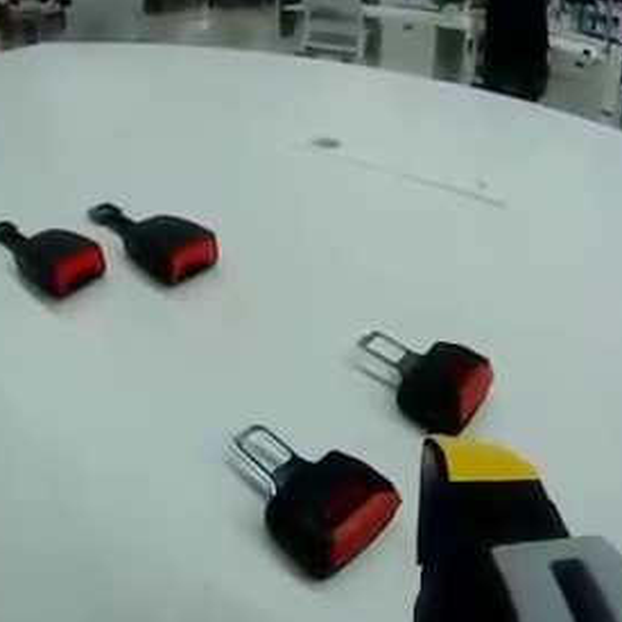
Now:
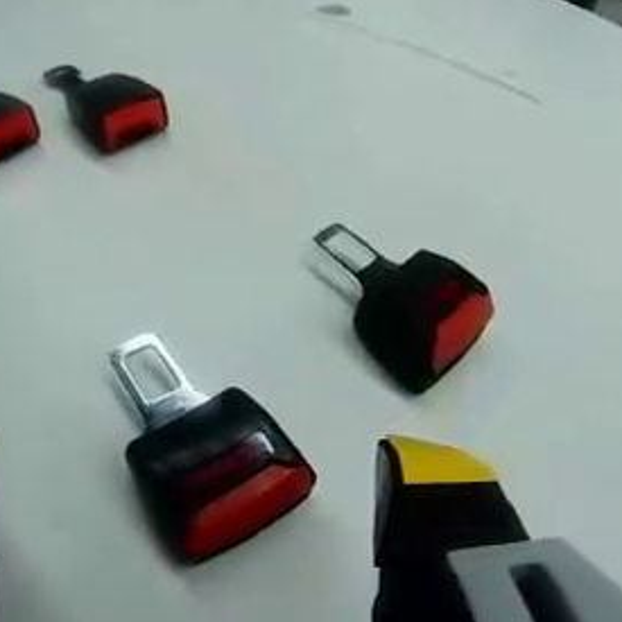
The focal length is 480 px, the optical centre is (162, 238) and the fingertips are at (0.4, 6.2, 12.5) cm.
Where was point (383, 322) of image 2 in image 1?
[418, 397]
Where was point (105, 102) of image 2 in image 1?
[165, 243]
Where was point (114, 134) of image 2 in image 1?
[178, 270]
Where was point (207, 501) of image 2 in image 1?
[337, 525]
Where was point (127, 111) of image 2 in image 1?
[189, 251]
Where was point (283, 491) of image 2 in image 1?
[382, 512]
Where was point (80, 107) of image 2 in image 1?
[135, 244]
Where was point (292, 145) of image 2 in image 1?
[319, 270]
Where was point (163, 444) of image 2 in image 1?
[299, 492]
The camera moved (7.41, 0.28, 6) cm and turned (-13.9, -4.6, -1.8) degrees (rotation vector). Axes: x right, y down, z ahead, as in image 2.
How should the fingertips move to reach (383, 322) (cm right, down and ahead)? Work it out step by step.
Match in image 1: (418, 397)
Lens distortion: too large to triangulate
Depth by eye: about 17.8 cm
Right of the camera: about 8.9 cm
Down from the camera: about 3.4 cm
From the fingertips = (right, down, depth) - fingertips = (8.9, 3.4, 17.8) - (0.4, 6.2, 12.5) = (8.5, -2.8, 5.3) cm
If I closed now, would that point be between the fingertips? no
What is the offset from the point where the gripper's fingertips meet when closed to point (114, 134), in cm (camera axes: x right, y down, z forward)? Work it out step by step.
Match in image 1: (178, 270)
Lens distortion: small
Without the rotation = (178, 270) rotated by (13.9, 4.6, 1.8) degrees = (218, 154)
Disparity in x = 218 - 114 = 104 px
Pixels from centre = 218 - 162 = 56 px
Depth = (focal length * move right - pixels from centre * move ahead) / disparity = (480 * 7.41 - 56 * 6) / 104 = (3556.8 - 336) / 104 = 3220.8 / 104 = 31.0 cm
Right of the camera = (x - centre x) * depth / focal length = (114 - 162) * 31.0 / 480 = -3.1 cm
Down from the camera = (y - centre y) * depth / focal length = (134 - 238) * 31.0 / 480 = -6.7 cm
From the fingertips = (right, down, depth) - fingertips = (-3.1, -6.7, 31.0) - (0.4, 6.2, 12.5) = (-3.5, -12.9, 18.5) cm
If I closed now, would that point be between the fingertips? no
